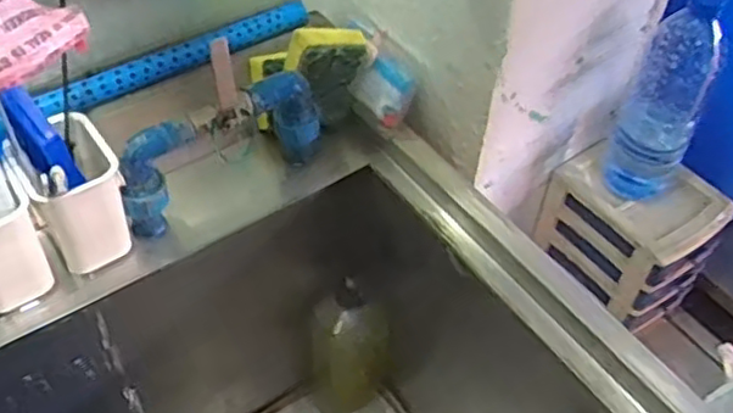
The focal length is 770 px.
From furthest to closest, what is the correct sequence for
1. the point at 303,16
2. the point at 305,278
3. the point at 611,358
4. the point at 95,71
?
the point at 305,278
the point at 303,16
the point at 95,71
the point at 611,358

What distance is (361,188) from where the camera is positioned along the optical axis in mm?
817

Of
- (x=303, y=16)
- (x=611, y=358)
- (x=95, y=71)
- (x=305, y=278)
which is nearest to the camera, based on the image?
(x=611, y=358)

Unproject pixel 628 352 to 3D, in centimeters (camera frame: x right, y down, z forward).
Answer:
(22.0, 12.2, 64.3)

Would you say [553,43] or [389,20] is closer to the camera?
[553,43]

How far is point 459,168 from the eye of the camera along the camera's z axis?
799mm

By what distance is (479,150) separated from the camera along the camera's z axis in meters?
0.758

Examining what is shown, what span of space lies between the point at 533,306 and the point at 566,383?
0.072m

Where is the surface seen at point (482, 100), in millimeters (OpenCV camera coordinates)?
(111, -101, 723)

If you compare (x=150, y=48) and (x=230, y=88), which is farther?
(x=150, y=48)

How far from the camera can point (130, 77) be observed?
0.751m

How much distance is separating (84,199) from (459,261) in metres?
0.344

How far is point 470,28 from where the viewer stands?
68.6 cm

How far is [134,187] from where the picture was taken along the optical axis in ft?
2.220

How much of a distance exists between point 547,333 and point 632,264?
25.7 centimetres

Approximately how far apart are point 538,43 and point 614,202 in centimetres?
29.1

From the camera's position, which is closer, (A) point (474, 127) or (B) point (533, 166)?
(A) point (474, 127)

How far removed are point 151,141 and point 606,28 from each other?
0.465 metres

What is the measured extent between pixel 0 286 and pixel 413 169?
0.396m

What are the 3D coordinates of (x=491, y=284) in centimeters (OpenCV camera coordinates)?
(11.7, 7.2, 71.7)

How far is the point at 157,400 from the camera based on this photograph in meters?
0.997

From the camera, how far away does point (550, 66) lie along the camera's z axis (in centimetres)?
73.0

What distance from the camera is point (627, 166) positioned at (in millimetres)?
877
